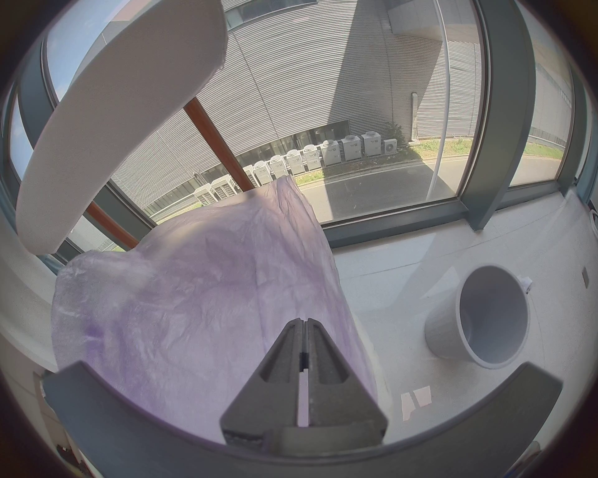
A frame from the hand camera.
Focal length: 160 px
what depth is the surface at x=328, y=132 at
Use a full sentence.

The surface at x=328, y=132 appears at a camera distance of 0.40 m.

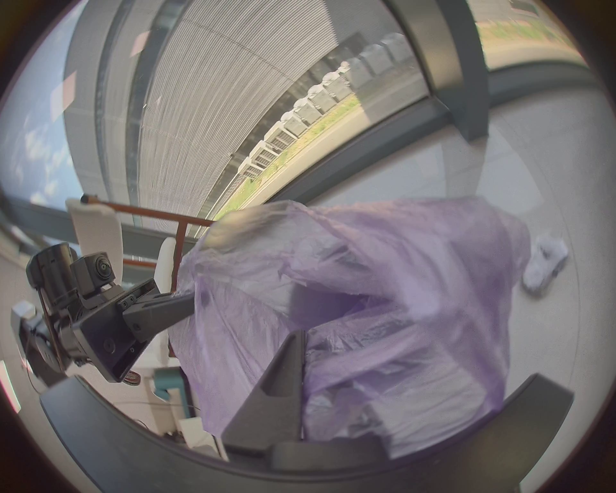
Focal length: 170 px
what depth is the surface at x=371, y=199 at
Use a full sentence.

The surface at x=371, y=199 appears at a camera distance of 0.44 m.

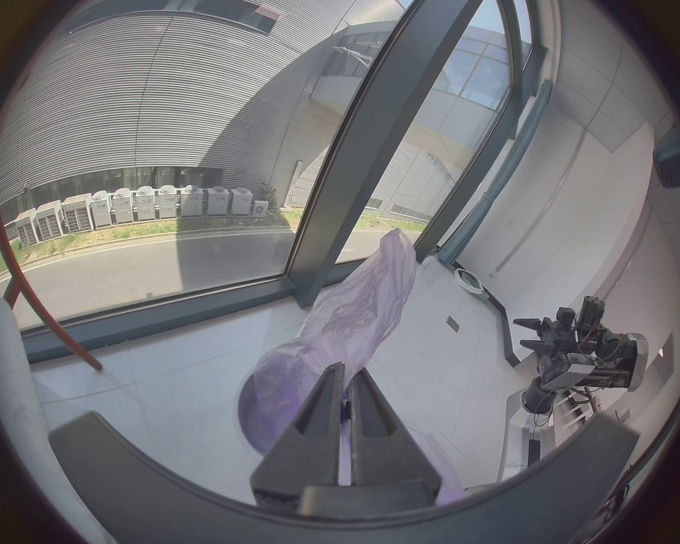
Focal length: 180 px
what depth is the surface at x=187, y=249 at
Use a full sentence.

The surface at x=187, y=249 appears at a camera distance of 0.43 m.

